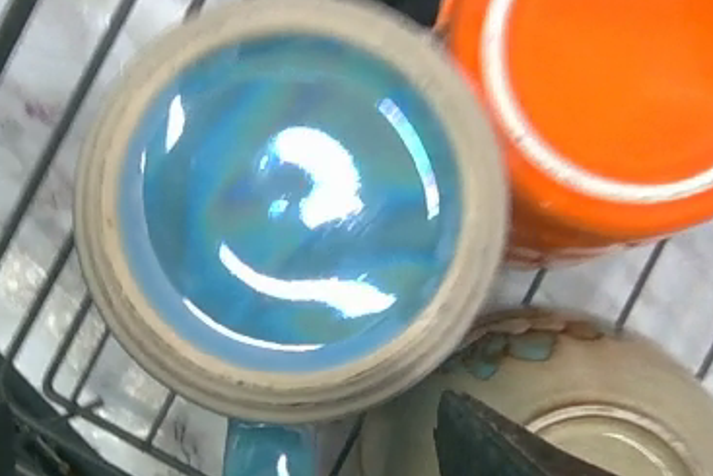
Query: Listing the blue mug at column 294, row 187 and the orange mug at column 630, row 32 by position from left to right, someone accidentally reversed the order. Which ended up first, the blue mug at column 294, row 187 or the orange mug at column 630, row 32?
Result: The orange mug.
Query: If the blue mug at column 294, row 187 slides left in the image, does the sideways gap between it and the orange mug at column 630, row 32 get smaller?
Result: No.
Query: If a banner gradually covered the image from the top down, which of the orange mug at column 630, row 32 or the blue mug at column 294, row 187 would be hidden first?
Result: The orange mug.
